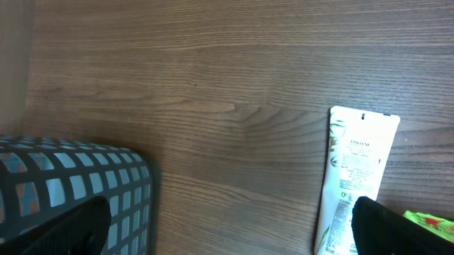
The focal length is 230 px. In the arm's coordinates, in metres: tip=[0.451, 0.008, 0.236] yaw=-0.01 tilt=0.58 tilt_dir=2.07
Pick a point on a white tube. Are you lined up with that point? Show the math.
White tube: at (362, 128)
Spot straight below the gripper: (278, 159)
Offset right in the picture ~ 0.103 m
Offset up in the picture ~ 0.043 m
Picture right, in the arm's axes = (cos(yaw), sin(yaw)) = (cos(-0.01), sin(-0.01)) = (1.000, -0.010)
Picture up, in the arm's axes = (-sin(yaw), cos(yaw)) = (0.010, 1.000)
Move = offset right * picture right + offset up * picture up = 0.103 * (1.000, -0.010) + 0.043 * (0.010, 1.000) = (0.103, 0.042) m
Target = tip + move = (0.451, 0.008) + (0.103, 0.042) = (0.554, 0.050) m
Distance to move = sqrt(0.103**2 + 0.042**2) = 0.111 m
Lined up (within 0.02 m)? 0.111 >= 0.02, so no
